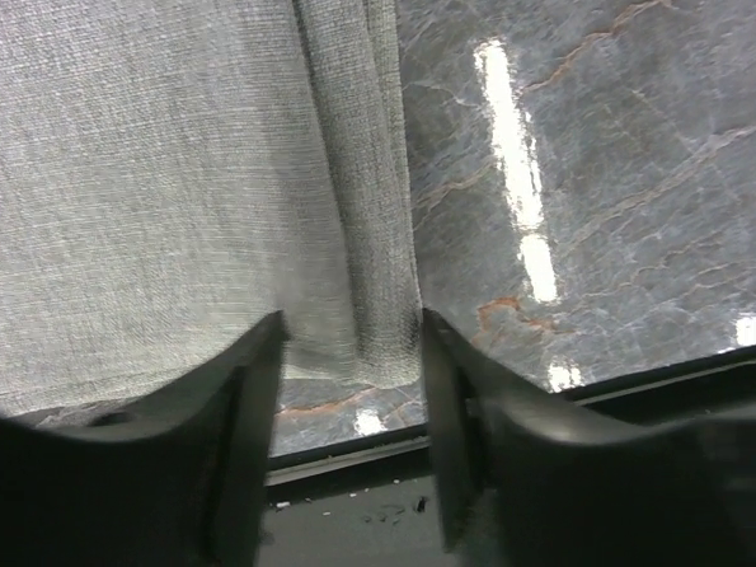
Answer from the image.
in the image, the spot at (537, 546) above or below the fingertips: Below
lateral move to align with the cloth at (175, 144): Left: 5 centimeters
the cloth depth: 15 centimeters
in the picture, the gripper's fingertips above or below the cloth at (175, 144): Below
